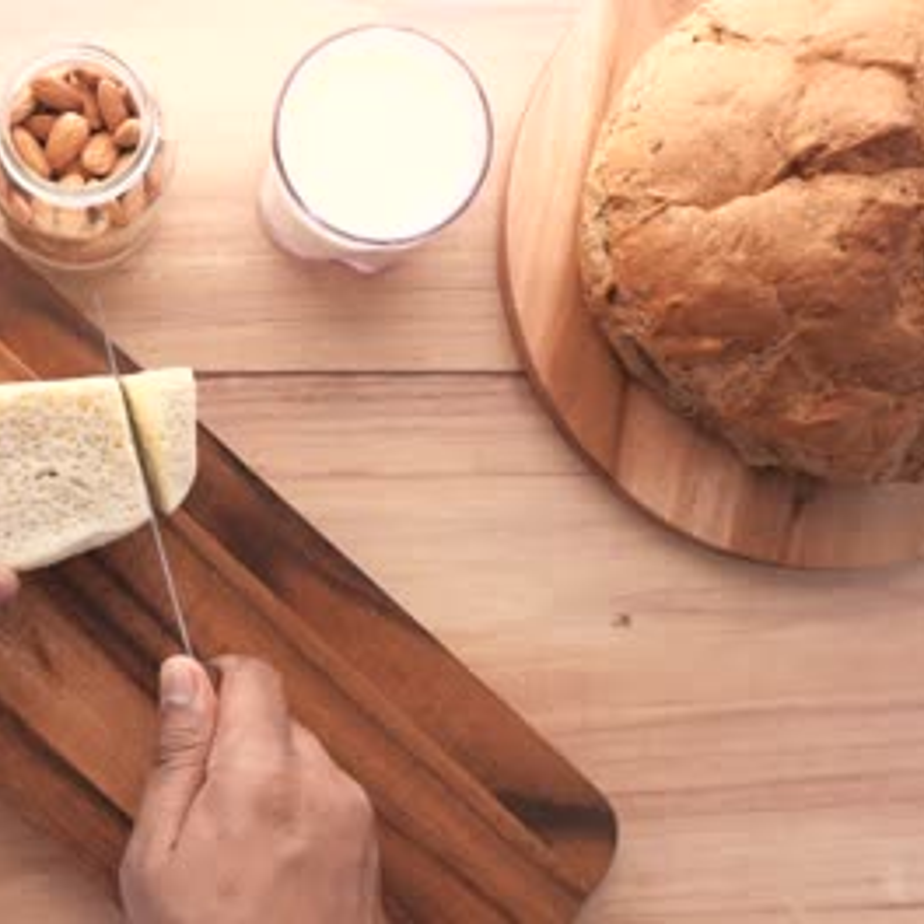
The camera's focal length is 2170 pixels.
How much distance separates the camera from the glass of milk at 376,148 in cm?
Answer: 73.9 centimetres
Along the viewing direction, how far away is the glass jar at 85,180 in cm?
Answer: 72.3 centimetres
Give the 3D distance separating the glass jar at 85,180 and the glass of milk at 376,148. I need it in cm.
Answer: 10.0 centimetres
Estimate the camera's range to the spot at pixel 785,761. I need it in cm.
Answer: 77.7 centimetres
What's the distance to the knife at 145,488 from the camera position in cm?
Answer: 71.5 centimetres
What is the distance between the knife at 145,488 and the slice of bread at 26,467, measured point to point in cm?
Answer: 4.0 centimetres
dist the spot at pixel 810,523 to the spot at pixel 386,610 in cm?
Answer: 15.4 centimetres
